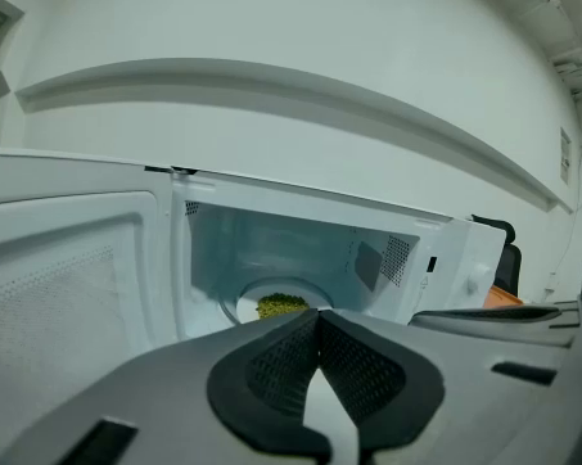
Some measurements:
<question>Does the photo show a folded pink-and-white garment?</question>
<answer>No.</answer>
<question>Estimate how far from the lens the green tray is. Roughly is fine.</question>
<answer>I can't answer that: there isn't a green tray in the photo.</answer>
